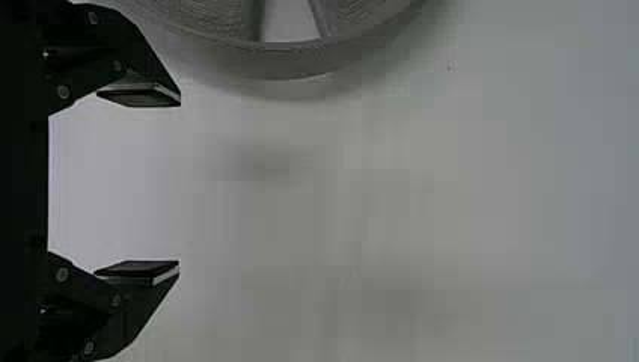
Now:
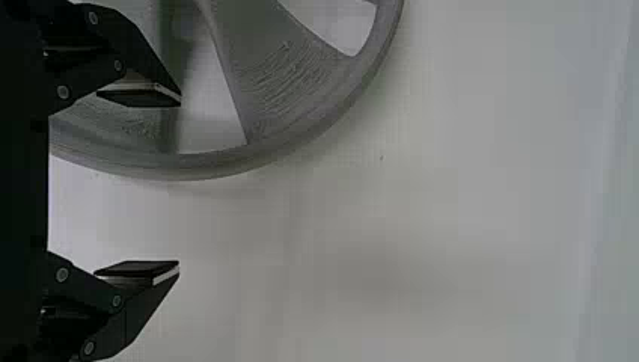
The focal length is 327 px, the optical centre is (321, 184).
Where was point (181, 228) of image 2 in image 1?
[268, 135]
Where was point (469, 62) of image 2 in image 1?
out of view
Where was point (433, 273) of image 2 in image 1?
[507, 180]
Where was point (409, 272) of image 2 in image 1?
[484, 178]
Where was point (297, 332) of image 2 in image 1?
[381, 237]
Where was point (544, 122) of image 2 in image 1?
[604, 32]
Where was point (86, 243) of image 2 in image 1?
[183, 149]
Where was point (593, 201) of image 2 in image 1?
out of view
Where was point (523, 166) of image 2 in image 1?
[586, 75]
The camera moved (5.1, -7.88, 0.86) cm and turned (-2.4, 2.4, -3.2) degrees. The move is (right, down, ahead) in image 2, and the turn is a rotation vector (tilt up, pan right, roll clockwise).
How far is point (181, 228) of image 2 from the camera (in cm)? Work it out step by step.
In image 1: (268, 135)
Lens distortion: small
With the camera's turn undone = (268, 135) rotated by (2.4, -2.4, 3.2) degrees = (257, 117)
Parallax in y = 117 − 228 = -111 px
Pixels from centre = 117 − 184 = -67 px
Depth = (focal length × move down − pixels from centre × move ahead) / parallax = (327 × (-7.88) − (-67) × 0.86) / (-111) = (-2576.76 − (-57.62)) / (-111) = -2519.14 / (-111) = 22.7 cm
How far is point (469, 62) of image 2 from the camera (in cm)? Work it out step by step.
In image 1: out of view, so can't triangulate
Depth by eye ≈ 26.7 cm
